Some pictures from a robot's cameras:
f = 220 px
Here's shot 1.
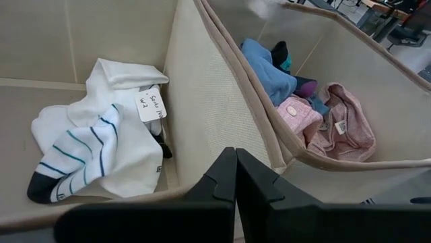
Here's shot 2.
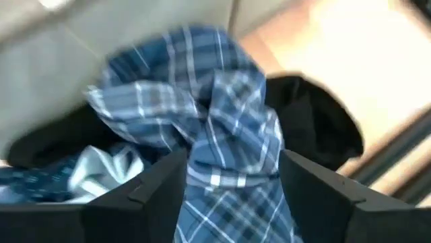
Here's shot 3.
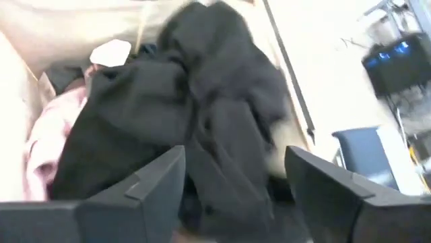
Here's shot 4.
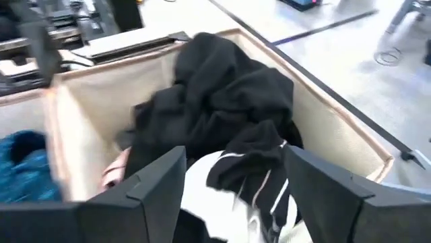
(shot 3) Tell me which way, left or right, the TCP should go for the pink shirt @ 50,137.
left
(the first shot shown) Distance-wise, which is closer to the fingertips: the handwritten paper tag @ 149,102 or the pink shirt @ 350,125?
the handwritten paper tag
